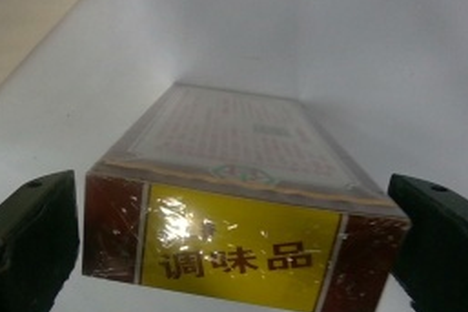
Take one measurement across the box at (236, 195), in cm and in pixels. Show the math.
Actual span ~ 5.4 cm
Endpoints: (89, 171), (407, 224)
Span in pixels = sqrt((407 - 89)**2 + (224 - 171)**2) = 322 px
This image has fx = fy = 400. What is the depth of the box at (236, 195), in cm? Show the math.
Distance from the camera = focal length * actual span / span in pixels = 400 * 5.4 / 322 = 6.7 cm
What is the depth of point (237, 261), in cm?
7.6
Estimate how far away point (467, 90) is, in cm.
17.5
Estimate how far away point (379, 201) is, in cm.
6.6
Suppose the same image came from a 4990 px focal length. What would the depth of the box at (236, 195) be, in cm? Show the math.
Distance from the camera = focal length * actual span / span in pixels = 4990 * 5.4 / 322 = 83.7 cm
